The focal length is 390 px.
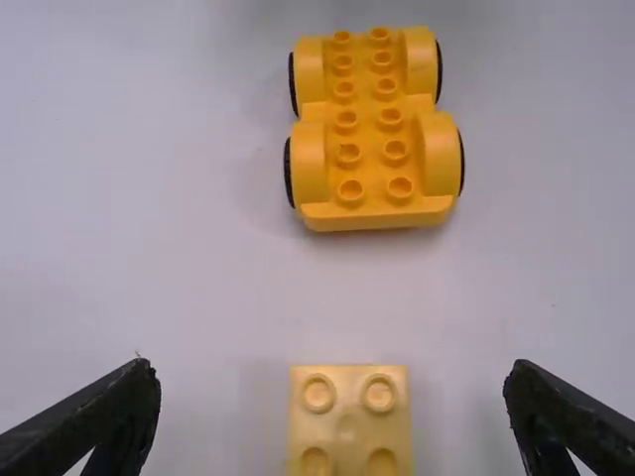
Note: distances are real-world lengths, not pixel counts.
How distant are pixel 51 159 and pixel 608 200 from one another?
23.5cm

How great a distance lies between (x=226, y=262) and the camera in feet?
0.473

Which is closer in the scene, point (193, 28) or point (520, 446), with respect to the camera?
point (520, 446)

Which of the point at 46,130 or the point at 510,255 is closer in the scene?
the point at 510,255

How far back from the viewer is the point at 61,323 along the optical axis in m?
0.137

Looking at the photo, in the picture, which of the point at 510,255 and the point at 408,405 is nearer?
the point at 408,405

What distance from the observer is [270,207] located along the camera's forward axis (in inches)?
6.06

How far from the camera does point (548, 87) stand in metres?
0.173

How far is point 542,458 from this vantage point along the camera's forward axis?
8.0 cm

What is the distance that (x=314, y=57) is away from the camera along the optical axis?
14.9 cm

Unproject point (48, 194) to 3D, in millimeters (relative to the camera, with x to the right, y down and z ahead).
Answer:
(-120, -20, 166)

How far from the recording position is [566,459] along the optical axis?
0.080 m

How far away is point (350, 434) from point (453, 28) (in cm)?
19.6

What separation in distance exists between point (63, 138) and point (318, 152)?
0.440ft

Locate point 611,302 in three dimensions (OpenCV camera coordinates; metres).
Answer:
(0.094, 0.020, 0.127)

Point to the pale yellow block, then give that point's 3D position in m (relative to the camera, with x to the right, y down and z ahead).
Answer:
[347, 421], at (0.005, 0.045, 0.097)

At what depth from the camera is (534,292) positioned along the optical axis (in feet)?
0.427

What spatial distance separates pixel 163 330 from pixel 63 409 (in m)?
0.067
